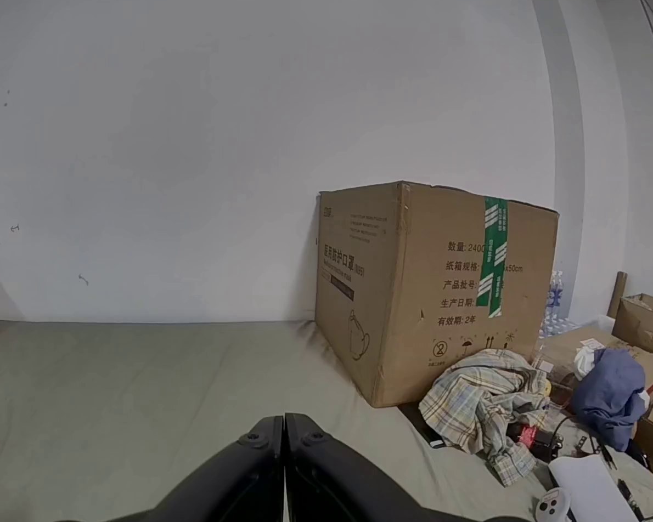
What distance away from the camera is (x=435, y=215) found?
613 mm

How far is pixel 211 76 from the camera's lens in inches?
38.41

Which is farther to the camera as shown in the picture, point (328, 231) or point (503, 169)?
point (503, 169)

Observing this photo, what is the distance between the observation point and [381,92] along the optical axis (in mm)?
1158

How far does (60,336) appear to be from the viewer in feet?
2.580

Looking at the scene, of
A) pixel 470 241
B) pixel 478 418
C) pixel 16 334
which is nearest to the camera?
pixel 478 418

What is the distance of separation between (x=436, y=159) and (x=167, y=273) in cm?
118.9

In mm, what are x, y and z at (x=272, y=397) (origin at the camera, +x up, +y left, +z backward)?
(-317, 120, -668)

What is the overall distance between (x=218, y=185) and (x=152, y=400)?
0.760 m

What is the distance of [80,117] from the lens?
33.47 inches

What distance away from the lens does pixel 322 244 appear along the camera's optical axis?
1137 millimetres

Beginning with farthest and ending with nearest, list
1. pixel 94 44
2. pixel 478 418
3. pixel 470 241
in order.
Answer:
pixel 94 44
pixel 470 241
pixel 478 418

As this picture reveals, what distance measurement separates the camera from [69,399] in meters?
0.504

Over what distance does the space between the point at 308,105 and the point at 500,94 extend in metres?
1.028

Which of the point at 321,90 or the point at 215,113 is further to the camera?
the point at 321,90

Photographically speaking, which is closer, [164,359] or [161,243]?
[164,359]

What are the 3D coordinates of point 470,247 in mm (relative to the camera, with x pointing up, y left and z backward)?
(33, -319, -649)

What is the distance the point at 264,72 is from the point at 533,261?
1087 millimetres

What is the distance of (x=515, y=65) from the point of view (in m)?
1.324

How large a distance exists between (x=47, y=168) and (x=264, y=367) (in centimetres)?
111.4

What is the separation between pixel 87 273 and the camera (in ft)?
3.135

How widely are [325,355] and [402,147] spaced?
86.6 cm

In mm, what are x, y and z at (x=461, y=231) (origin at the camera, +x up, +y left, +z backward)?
(67, -292, -636)
